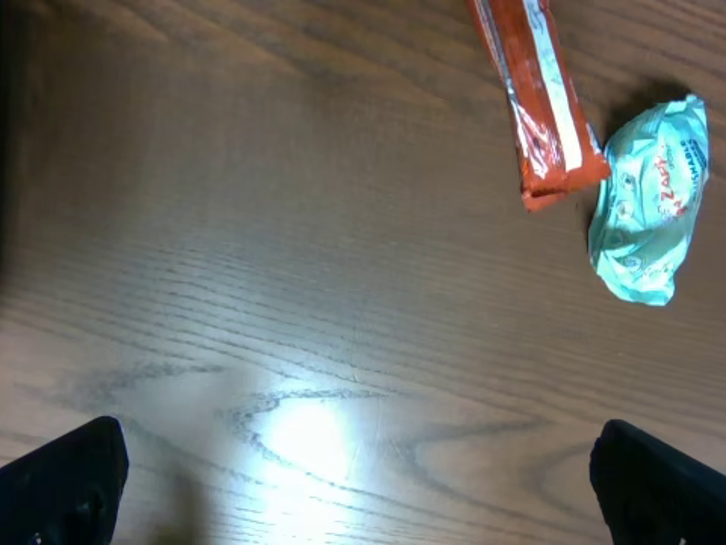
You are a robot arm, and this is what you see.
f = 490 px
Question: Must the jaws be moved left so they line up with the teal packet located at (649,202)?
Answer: No.

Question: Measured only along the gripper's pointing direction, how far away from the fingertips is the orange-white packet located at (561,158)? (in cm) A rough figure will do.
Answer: ~20 centimeters.

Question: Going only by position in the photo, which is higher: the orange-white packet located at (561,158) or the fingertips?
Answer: The orange-white packet located at (561,158).

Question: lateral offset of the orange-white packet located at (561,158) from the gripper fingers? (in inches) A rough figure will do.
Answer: Right: 5 inches.

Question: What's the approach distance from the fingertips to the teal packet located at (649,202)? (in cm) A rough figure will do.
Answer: ~19 centimeters.

